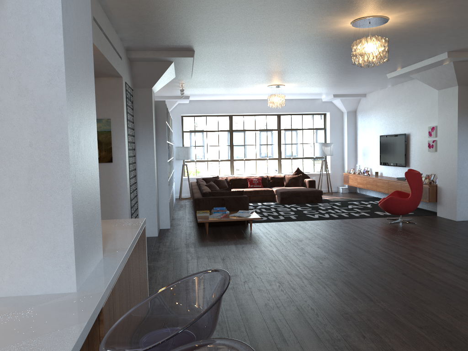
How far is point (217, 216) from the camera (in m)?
7.258
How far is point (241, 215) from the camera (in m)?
7.294
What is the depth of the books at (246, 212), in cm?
767.3
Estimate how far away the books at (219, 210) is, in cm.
768.3
